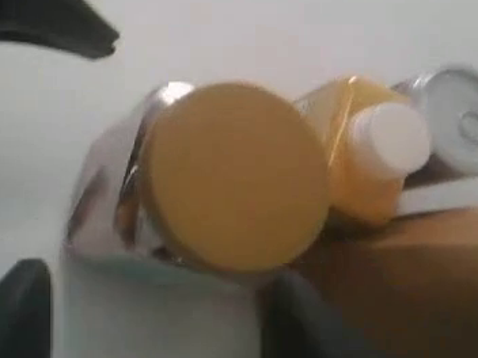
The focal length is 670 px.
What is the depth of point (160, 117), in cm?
30.5
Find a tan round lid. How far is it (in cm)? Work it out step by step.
Position in the image: (232, 159)
Endpoints: (234, 83), (234, 271)
Size in pixels = 271 - 83 = 188 px
Physical size ≈ 8.7 cm
Depth = focal length * physical size / size in pixels = 670 * 8.7 / 188 = 31.0 cm
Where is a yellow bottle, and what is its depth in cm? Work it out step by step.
Position in the image: (375, 136)
Endpoints: (351, 77), (390, 219)
Size in pixels = sqrt((390 - 351)^2 + (219 - 77)^2) = 147 px
Physical size ≈ 8.0 cm
Depth = focal length * physical size / size in pixels = 670 * 8.0 / 147 = 36.5 cm
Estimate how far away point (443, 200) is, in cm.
53.7
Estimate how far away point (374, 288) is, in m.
0.338
